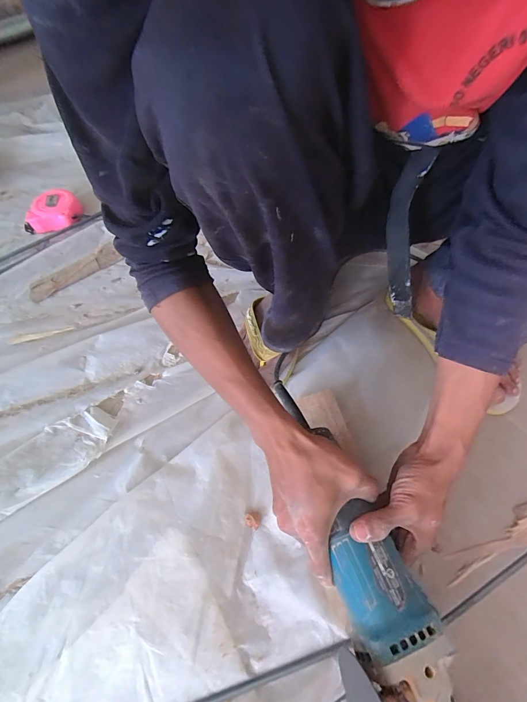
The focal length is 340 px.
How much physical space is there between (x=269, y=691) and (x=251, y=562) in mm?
107

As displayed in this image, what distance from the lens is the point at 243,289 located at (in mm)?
570

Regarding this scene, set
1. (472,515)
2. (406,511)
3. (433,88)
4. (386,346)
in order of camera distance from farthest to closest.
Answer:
(386,346), (472,515), (406,511), (433,88)

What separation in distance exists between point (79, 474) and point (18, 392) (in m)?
0.17

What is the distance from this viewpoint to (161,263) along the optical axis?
0.31 m

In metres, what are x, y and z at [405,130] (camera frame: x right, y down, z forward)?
(0.105, -0.163, 0.251)

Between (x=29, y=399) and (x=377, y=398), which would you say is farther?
(x=29, y=399)

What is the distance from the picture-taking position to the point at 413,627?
0.837 ft

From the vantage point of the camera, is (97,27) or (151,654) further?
(151,654)

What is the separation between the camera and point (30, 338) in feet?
1.79

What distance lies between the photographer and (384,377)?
462 millimetres

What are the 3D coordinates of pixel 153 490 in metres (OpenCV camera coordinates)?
(-0.131, 0.167, 0.408)

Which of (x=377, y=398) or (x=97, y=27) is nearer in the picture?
(x=97, y=27)

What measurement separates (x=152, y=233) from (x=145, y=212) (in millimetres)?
22

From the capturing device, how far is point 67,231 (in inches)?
25.63

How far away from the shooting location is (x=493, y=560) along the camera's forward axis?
1.216ft

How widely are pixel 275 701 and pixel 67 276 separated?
65.5cm

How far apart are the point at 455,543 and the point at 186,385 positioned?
0.38 meters

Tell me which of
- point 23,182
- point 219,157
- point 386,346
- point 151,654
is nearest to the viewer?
point 219,157

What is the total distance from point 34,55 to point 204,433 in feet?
4.62

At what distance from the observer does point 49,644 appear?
0.34 meters

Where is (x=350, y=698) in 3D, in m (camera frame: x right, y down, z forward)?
(0.072, 0.288, 0.282)

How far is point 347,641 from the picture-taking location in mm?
343
